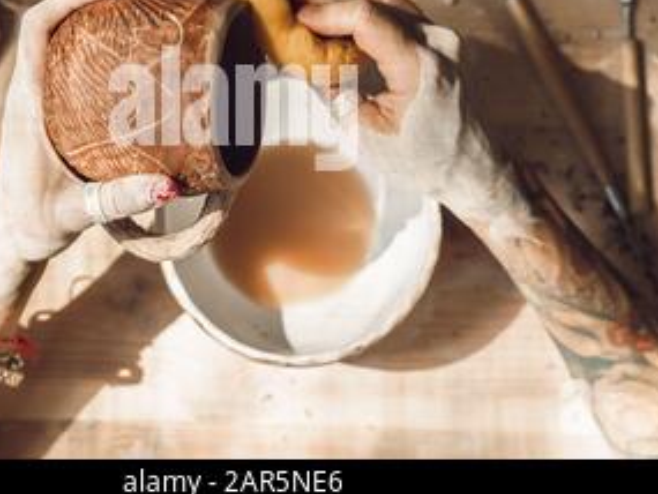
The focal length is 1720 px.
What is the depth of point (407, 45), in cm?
86.4
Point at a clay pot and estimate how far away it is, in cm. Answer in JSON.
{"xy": [158, 98], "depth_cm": 77.9}
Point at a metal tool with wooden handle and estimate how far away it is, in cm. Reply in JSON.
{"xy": [552, 72], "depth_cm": 98.9}
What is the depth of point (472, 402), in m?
0.990
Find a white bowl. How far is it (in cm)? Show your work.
Location: (340, 305)
Edge pixels: (243, 354), (384, 176)
Span in pixels = sqrt((384 - 243)^2 + (354 - 176)^2) = 227 px
Real span ≈ 12.9 cm
Distance from the camera = focal length * real span / span in pixels = 1720 * 12.9 / 227 = 97.7 cm
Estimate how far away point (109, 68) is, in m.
0.786
